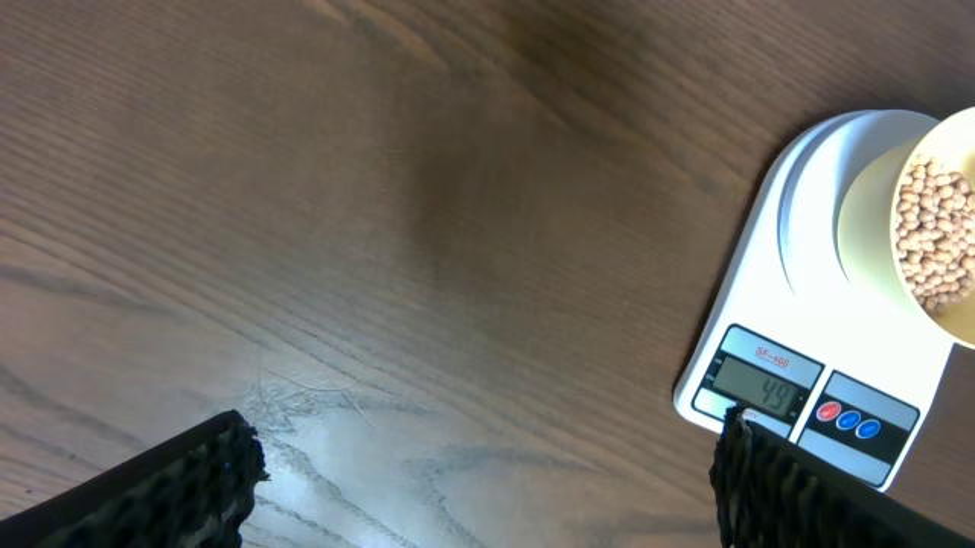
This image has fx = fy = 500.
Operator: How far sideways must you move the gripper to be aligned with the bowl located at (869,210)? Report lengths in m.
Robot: 0.186 right
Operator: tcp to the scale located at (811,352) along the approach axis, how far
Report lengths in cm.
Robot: 16.7
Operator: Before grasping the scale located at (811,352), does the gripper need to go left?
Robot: no
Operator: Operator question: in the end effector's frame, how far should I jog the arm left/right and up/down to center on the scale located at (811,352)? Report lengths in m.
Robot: 0.187 right / 0.094 down
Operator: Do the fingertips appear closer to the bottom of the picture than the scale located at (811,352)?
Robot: yes
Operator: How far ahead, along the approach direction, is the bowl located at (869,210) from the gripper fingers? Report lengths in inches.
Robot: 6.3
